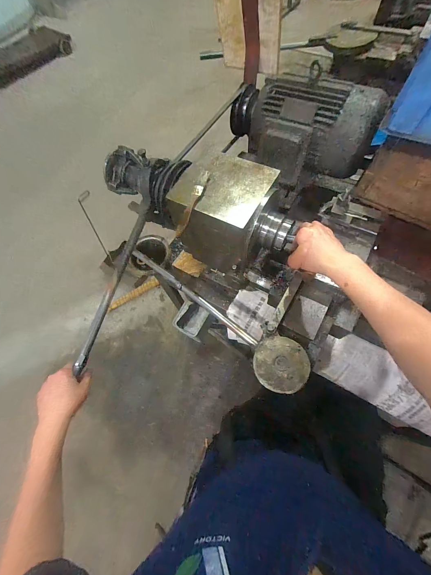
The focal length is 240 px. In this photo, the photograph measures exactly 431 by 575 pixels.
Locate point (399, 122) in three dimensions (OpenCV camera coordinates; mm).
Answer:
(313, -279, 418)

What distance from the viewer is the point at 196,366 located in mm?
1342

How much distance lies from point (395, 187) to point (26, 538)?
84.0 cm

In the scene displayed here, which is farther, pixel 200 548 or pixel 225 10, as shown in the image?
pixel 225 10

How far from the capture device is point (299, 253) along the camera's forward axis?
41.4 centimetres

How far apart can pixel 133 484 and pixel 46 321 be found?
3.463 feet

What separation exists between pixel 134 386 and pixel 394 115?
4.822ft

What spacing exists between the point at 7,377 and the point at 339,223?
1683 millimetres

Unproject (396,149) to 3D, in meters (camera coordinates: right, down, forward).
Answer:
(0.337, -0.257, 0.458)

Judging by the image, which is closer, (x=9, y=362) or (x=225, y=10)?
(x=225, y=10)

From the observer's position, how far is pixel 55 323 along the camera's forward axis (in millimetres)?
1511

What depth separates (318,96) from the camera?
1.879 ft

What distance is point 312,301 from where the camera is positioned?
0.493m

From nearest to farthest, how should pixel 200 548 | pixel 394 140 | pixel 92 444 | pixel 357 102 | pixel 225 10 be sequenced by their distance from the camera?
pixel 200 548
pixel 394 140
pixel 357 102
pixel 225 10
pixel 92 444

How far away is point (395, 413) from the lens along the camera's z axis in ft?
1.789

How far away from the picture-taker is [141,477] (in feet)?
3.667

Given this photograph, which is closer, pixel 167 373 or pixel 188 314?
pixel 188 314

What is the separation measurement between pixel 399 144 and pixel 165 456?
4.723ft

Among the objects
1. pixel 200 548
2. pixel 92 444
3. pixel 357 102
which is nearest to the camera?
pixel 200 548

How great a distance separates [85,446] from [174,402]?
0.469 m

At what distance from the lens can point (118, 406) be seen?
50.20 inches

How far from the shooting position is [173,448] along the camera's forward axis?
1.179m

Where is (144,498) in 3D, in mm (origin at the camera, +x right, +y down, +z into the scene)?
(-329, 971, 1065)
